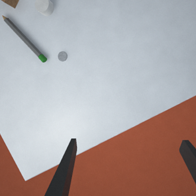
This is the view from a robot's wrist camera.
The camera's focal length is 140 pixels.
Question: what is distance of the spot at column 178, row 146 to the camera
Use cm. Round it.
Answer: Around 114 centimetres.

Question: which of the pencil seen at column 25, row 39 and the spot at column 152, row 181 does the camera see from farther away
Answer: My answer is the spot at column 152, row 181.

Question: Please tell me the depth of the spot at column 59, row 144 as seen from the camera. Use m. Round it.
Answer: The depth is 0.29 metres.

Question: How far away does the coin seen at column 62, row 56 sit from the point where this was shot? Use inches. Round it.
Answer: Maybe 10 inches.

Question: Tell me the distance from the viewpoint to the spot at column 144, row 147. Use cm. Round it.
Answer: The spot at column 144, row 147 sits about 121 centimetres away.

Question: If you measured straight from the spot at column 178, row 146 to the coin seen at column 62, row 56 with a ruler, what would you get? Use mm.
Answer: That's roughly 1219 millimetres.

